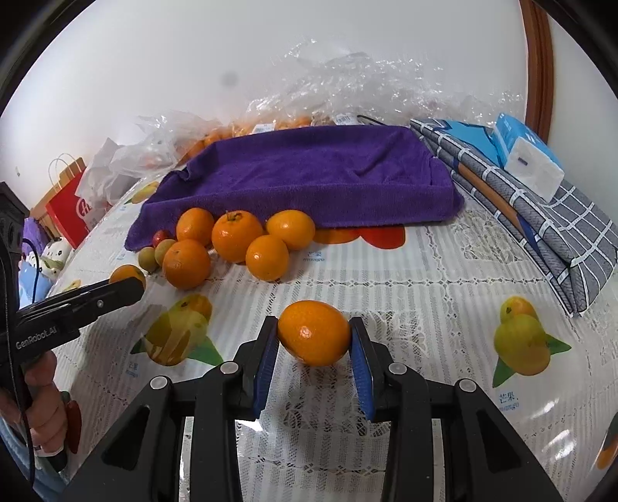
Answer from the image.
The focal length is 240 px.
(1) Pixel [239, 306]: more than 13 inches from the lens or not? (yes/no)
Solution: no
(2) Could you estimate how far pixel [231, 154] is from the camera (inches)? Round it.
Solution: Maybe 14 inches.
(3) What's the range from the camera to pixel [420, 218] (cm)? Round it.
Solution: Pixel [420, 218] sits about 19 centimetres away.
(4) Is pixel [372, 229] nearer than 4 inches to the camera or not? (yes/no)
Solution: no
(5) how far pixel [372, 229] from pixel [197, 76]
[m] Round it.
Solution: Roughly 0.57 metres.
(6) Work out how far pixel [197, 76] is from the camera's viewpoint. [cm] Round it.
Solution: 39 centimetres from the camera.
